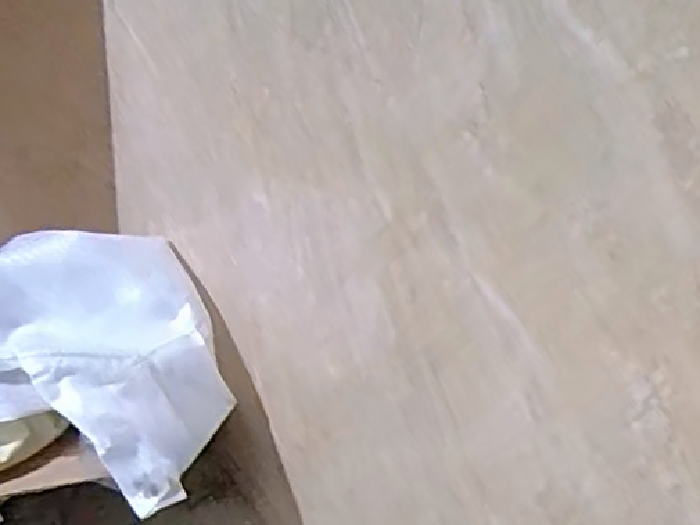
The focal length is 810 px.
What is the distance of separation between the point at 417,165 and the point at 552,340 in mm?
167

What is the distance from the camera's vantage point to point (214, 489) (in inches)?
39.18

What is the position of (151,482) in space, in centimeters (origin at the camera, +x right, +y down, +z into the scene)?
(-20.0, 22.3, 80.8)

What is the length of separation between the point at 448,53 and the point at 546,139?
0.324ft

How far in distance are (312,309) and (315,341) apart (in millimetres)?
36

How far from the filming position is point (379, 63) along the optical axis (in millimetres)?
616

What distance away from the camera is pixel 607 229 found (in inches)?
19.00

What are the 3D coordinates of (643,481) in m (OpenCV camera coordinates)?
(0.183, 0.137, 0.521)

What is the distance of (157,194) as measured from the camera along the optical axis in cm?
115.7

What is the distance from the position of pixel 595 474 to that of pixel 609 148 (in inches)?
8.93

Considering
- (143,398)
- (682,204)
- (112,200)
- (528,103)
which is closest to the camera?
(682,204)

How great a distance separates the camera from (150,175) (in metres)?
1.148

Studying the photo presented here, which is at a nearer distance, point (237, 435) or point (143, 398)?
point (143, 398)

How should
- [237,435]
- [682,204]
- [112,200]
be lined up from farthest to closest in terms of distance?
[112,200], [237,435], [682,204]

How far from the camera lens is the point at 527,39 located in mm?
502

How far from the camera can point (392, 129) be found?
628 millimetres

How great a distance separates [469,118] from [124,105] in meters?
0.668

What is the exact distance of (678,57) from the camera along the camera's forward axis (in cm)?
42.6

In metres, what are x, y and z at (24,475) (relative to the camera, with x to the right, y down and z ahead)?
(-0.370, 0.243, 0.899)

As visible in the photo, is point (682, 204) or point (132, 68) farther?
point (132, 68)

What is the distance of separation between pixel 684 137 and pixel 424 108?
20.6 centimetres

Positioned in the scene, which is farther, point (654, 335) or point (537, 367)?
point (537, 367)

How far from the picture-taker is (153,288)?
0.929 m
